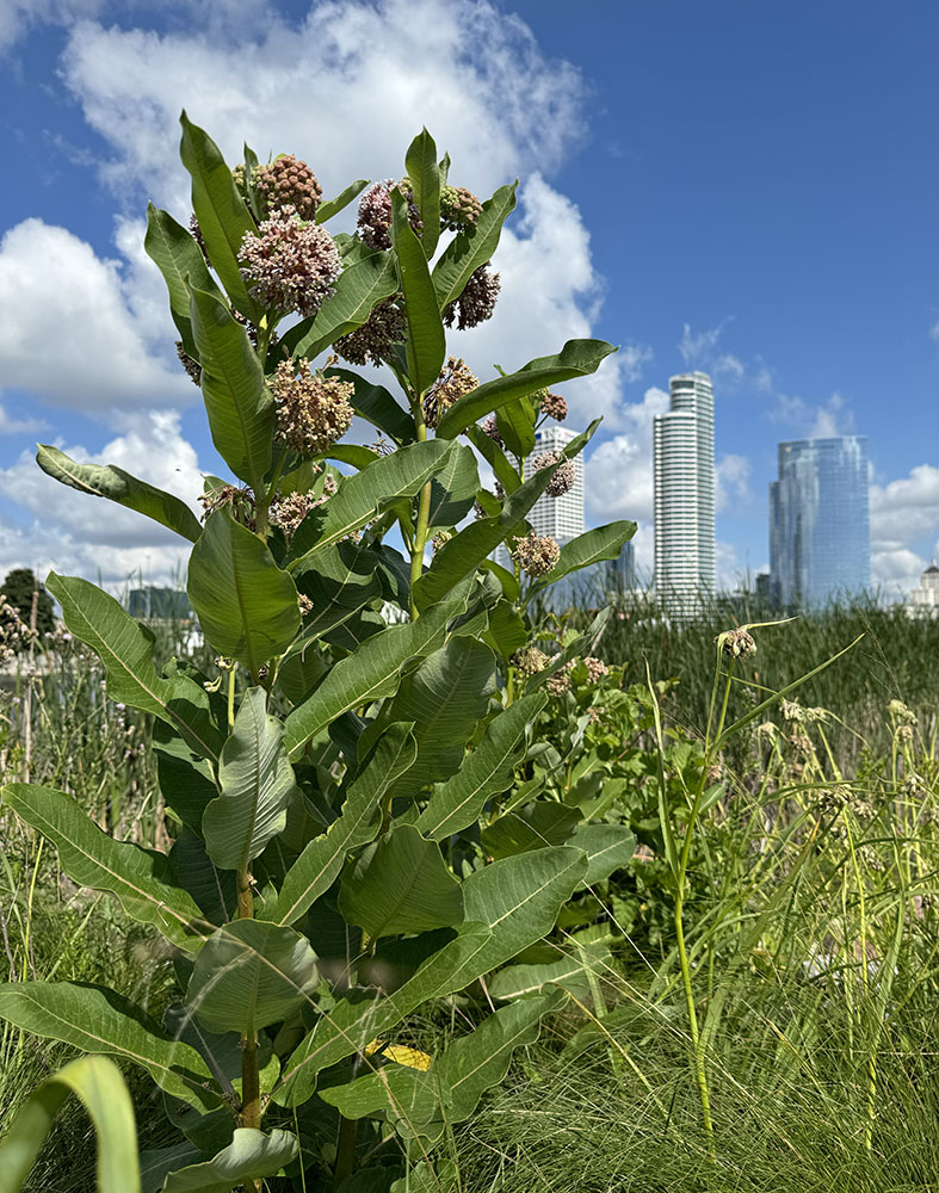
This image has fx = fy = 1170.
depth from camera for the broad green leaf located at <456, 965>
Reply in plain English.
Along the camera's viewing axis, the broad green leaf located at <456, 965> is 0.640 metres out.
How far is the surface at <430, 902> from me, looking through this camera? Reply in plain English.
In camera coordinates, the surface at <430, 902> has a depth of 0.629 metres.
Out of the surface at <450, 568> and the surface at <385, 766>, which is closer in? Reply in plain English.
In the comparison between the surface at <450, 568> and the surface at <385, 766>, the closer to the camera is the surface at <385, 766>.
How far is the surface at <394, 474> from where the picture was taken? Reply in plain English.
The surface at <394, 474> appears at a camera distance of 0.668 metres.
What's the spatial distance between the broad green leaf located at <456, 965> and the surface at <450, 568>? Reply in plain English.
The 3D distance between the broad green leaf located at <456, 965> and the surface at <450, 568> comes to 0.233 metres.
